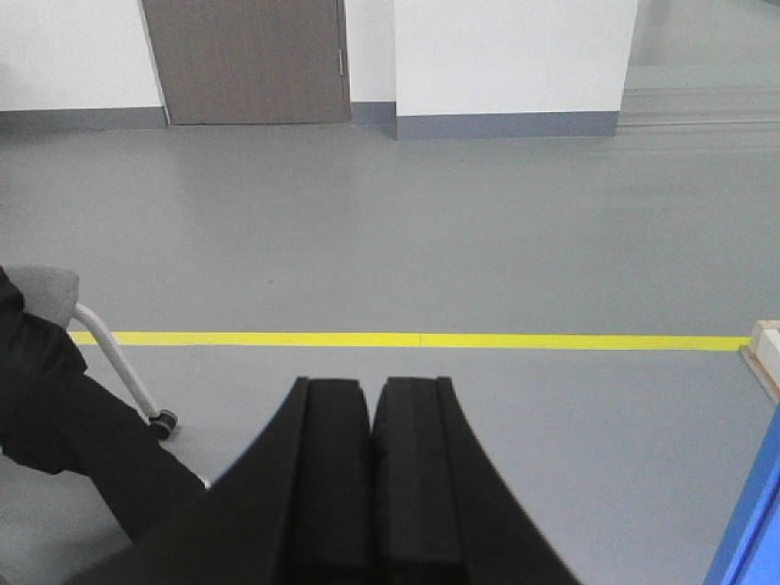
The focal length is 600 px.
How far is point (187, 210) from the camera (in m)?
2.25
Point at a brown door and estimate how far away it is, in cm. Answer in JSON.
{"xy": [245, 62], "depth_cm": 287.9}
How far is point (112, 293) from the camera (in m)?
1.80
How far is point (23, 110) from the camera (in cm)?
308.3
